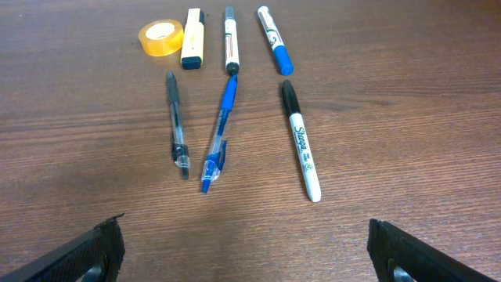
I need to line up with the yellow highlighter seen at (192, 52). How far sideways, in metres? left by 0.069 m
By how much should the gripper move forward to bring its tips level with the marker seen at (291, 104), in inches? 6.8 in
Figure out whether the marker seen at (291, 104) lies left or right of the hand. right
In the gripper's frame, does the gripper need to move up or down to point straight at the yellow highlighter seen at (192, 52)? up
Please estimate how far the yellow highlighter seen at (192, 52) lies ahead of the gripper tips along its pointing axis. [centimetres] 24.8 cm
